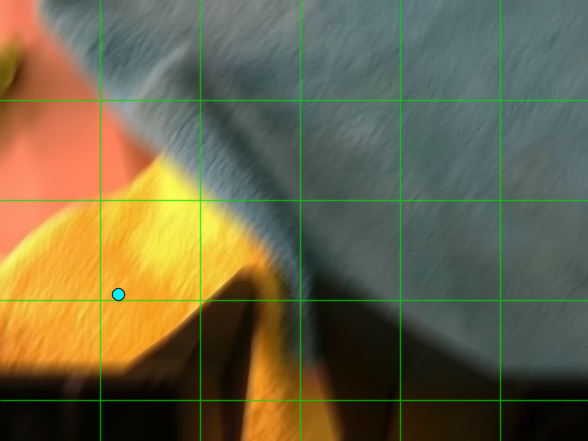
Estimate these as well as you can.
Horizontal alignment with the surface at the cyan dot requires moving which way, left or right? Left
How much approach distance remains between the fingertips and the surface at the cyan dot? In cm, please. Around 1.3 centimetres
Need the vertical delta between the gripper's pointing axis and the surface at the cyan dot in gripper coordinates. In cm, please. Down: 0.8 centimetres
